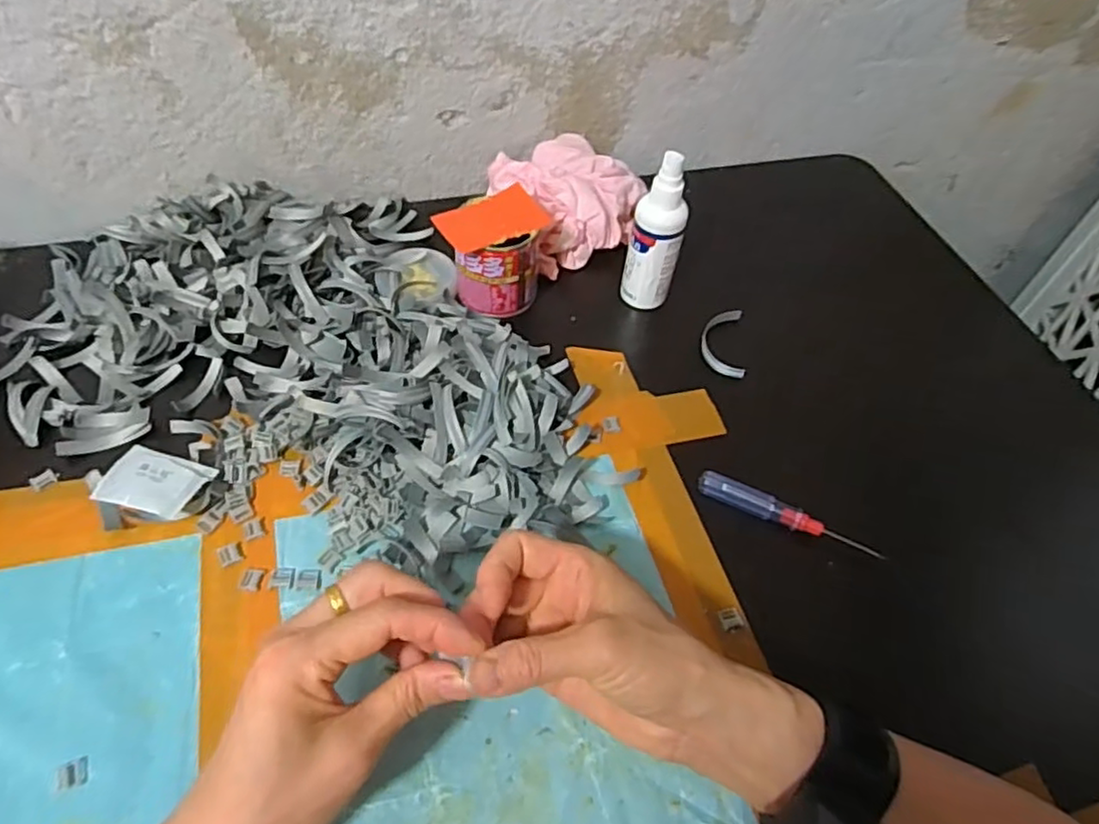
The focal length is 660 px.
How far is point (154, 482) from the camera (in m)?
0.403
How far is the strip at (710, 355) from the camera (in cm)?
53.0
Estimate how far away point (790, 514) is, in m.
0.425
